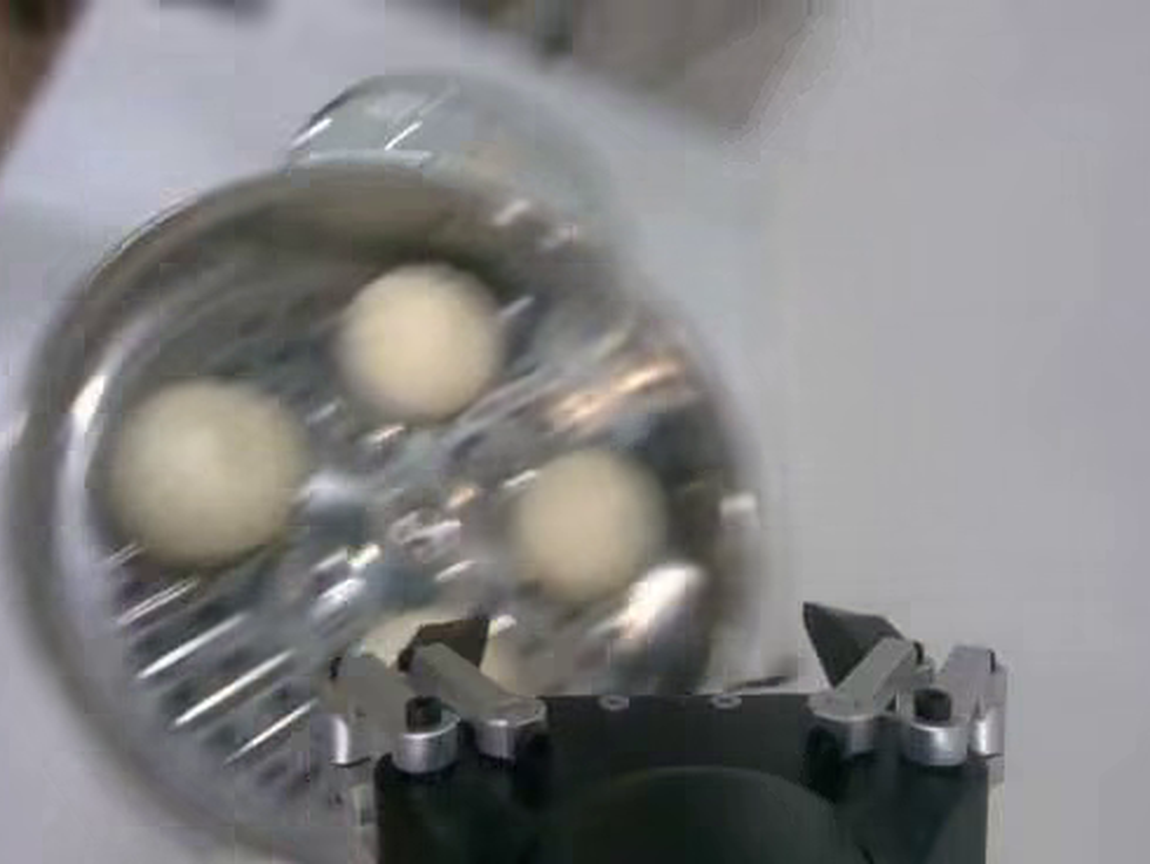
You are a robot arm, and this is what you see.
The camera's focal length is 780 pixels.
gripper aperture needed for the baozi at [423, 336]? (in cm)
7.8
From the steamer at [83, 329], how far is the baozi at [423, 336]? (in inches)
5.3
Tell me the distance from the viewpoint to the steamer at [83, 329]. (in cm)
27.7
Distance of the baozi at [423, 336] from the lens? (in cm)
36.4
